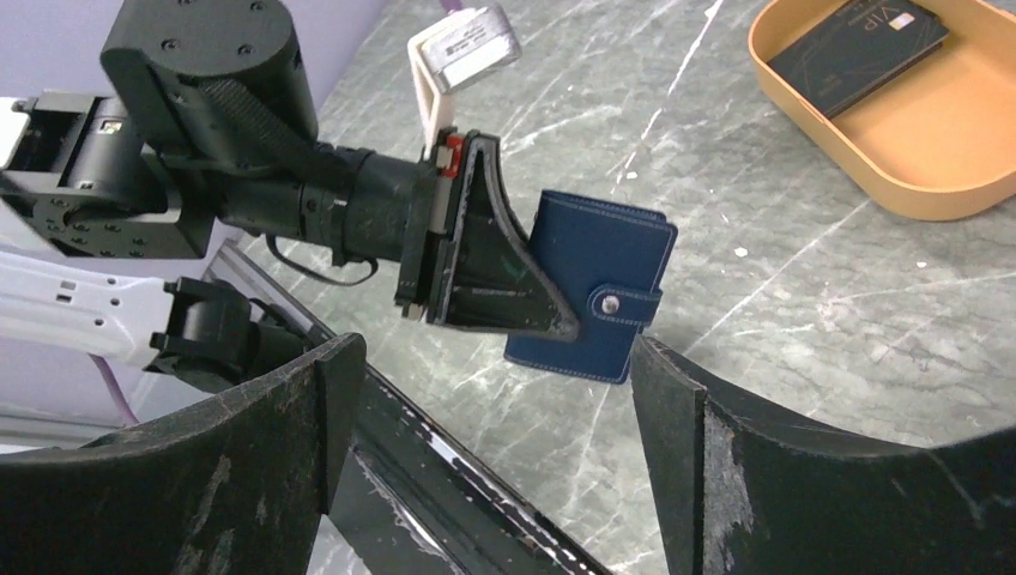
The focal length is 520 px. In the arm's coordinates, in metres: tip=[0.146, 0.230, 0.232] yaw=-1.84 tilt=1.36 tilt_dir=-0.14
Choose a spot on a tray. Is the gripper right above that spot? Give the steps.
Tray: at (921, 143)
Spot straight below the gripper: (692, 452)
Gap right in the image ≈ 0.164 m
Gap up in the image ≈ 0.168 m
Image right, in the arm's axes = (cos(yaw), sin(yaw)) = (cos(-1.84), sin(-1.84)) = (-0.266, -0.964)
Image up, in the arm's axes = (-sin(yaw), cos(yaw)) = (0.964, -0.266)
Move = gap right × image right + gap up × image up = 0.164 × (-0.266, -0.964) + 0.168 × (0.964, -0.266) = (0.118, -0.203) m
New position = tip + move = (0.146, 0.230) + (0.118, -0.203) = (0.264, 0.027) m
Distance to move = √(0.118² + (-0.203)²) = 0.235 m
Lined up (within 0.02 m)? 0.235 ≥ 0.02, so no
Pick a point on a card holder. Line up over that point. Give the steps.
Card holder: at (602, 242)
Spot straight below the gripper: (692, 452)
Gap right in the image ≈ -0.008 m
Gap up in the image ≈ 0.097 m
Image right, in the arm's axes = (cos(yaw), sin(yaw)) = (cos(-1.84), sin(-1.84)) = (-0.266, -0.964)
Image up, in the arm's axes = (-sin(yaw), cos(yaw)) = (0.964, -0.266)
Move = gap right × image right + gap up × image up = -0.008 × (-0.266, -0.964) + 0.097 × (0.964, -0.266) = (0.096, -0.018) m
New position = tip + move = (0.146, 0.230) + (0.096, -0.018) = (0.242, 0.212) m
Distance to move = √(0.096² + (-0.018)²) = 0.098 m
Lined up before moving (within 0.02 m)? 0.098 ≥ 0.02, so no
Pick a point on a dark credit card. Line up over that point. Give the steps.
Dark credit card: at (880, 35)
Spot straight below the gripper: (692, 452)
Gap right in the image ≈ 0.161 m
Gap up in the image ≈ 0.240 m
Image right, in the arm's axes = (cos(yaw), sin(yaw)) = (cos(-1.84), sin(-1.84)) = (-0.266, -0.964)
Image up, in the arm's axes = (-sin(yaw), cos(yaw)) = (0.964, -0.266)
Move = gap right × image right + gap up × image up = 0.161 × (-0.266, -0.964) + 0.240 × (0.964, -0.266) = (0.189, -0.219) m
New position = tip + move = (0.146, 0.230) + (0.189, -0.219) = (0.335, 0.011) m
Distance to move = √(0.189² + (-0.219)²) = 0.289 m
Lined up before moving (within 0.02 m)? 0.289 ≥ 0.02, so no
